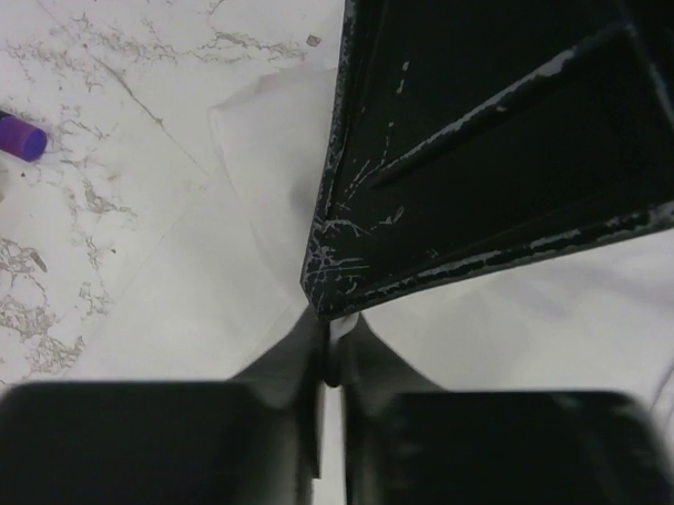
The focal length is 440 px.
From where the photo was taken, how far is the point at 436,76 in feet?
0.239

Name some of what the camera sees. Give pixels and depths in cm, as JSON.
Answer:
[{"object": "purple marker", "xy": [9, 133], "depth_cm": 31.1}]

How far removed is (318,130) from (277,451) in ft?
0.774

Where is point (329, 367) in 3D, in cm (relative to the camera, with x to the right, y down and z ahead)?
(-0.2, 2.4, 9.0)

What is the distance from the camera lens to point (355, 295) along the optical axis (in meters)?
0.096

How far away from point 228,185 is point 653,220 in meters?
0.257

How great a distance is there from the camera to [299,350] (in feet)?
0.310

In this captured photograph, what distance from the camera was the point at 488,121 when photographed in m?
0.069

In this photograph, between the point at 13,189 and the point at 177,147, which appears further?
the point at 13,189

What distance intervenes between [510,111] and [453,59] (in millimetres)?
13

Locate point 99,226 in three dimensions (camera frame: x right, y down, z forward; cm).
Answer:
(-16.8, -1.8, 30.5)

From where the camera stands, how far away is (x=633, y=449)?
0.031 m

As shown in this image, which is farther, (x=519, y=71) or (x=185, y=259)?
(x=185, y=259)

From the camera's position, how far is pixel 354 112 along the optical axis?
8.3 cm

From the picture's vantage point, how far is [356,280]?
0.095 m

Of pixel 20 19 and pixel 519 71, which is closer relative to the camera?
pixel 519 71

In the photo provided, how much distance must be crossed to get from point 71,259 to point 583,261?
13.00 inches

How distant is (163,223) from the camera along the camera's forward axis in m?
0.293
